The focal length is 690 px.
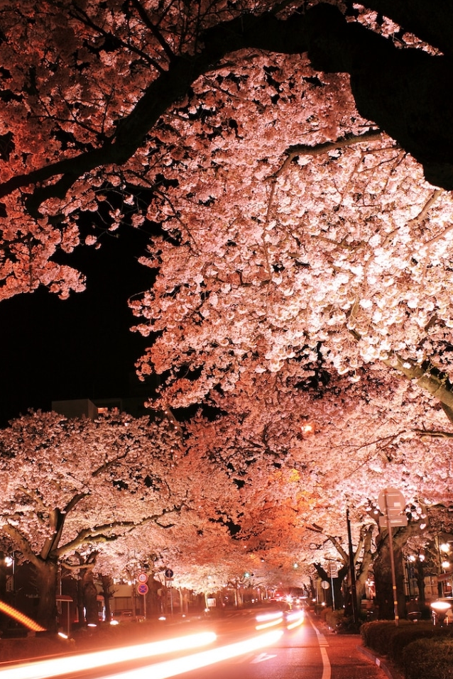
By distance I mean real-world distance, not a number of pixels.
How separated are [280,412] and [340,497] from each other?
8301 mm

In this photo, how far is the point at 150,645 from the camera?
81.1 ft

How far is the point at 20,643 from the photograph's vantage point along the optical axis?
27047 mm

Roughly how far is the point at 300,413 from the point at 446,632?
63.5ft

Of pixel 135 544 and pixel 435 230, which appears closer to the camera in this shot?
pixel 435 230

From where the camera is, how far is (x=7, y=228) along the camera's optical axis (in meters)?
12.9

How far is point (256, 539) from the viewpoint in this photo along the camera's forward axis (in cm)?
5183

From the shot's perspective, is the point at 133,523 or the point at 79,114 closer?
the point at 79,114

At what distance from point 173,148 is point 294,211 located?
8.46ft

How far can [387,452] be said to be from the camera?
2381cm

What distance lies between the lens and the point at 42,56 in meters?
11.4

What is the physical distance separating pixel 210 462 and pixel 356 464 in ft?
64.2

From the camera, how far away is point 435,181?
4836 mm

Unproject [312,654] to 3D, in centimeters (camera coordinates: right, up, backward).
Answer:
(256, -934, -2040)

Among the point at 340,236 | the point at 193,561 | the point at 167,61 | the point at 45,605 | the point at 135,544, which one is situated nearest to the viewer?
the point at 167,61

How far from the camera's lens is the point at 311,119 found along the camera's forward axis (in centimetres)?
1300

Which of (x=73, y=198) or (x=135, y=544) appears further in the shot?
(x=135, y=544)

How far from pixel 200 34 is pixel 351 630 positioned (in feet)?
97.3

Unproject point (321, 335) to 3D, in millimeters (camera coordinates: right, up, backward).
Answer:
(1989, 74, -14325)

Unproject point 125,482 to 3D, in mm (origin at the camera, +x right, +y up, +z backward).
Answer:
(-5526, -7797, -37615)

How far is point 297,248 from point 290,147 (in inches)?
84.2

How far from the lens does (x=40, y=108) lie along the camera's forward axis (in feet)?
36.3

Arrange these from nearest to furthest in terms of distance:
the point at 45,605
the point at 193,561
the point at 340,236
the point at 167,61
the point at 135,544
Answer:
the point at 167,61, the point at 340,236, the point at 45,605, the point at 135,544, the point at 193,561
